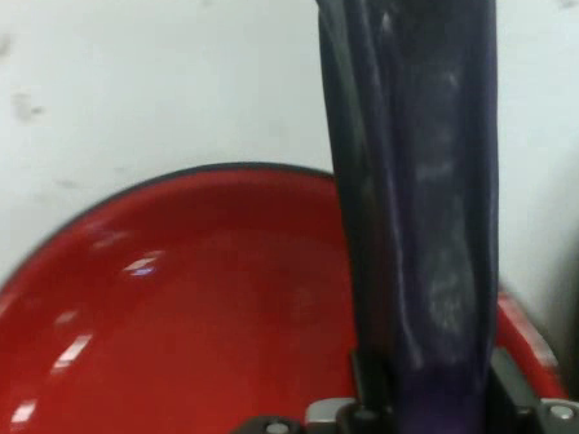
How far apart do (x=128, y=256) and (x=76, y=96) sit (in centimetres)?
8.8

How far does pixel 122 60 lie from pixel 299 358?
6.29 inches

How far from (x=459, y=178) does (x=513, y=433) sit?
0.050 m

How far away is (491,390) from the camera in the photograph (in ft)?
0.527

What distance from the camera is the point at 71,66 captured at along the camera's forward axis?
0.366m

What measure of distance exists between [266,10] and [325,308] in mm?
135

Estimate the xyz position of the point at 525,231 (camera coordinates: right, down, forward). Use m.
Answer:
(0.090, 0.006, 0.297)

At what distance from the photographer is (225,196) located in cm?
30.5

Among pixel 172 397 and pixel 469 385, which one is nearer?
pixel 469 385

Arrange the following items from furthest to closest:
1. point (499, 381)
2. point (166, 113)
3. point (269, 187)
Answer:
point (166, 113) → point (269, 187) → point (499, 381)

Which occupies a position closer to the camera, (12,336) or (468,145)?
(468,145)

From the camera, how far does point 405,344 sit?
0.160 meters

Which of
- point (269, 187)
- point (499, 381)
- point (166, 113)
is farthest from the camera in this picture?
point (166, 113)

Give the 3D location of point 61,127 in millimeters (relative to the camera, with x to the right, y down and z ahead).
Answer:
(-103, -40, 359)

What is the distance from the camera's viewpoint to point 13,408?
1.030 feet

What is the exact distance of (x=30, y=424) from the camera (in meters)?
0.315

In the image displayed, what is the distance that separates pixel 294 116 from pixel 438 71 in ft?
0.594

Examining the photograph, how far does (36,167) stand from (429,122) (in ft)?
0.809

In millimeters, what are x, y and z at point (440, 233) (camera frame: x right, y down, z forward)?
(30, 3, 157)

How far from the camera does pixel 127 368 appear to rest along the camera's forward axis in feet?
1.042

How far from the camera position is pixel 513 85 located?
313mm

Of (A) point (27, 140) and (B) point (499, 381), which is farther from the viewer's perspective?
(A) point (27, 140)

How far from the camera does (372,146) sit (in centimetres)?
15.6
